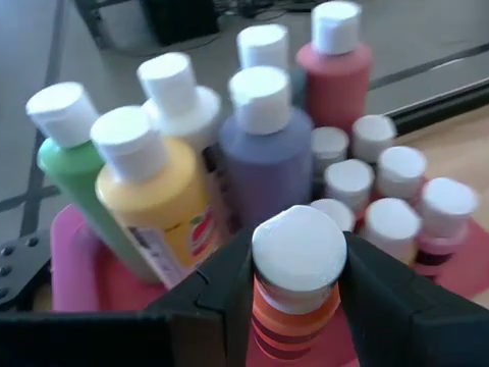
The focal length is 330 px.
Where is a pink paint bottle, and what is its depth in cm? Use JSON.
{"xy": [335, 59], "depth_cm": 20.8}
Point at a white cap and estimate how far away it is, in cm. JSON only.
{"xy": [61, 111], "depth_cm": 15.6}
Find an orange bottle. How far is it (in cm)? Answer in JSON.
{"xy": [152, 192], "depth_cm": 15.2}
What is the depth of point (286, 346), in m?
0.119
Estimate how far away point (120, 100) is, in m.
2.005
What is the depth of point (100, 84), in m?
2.151
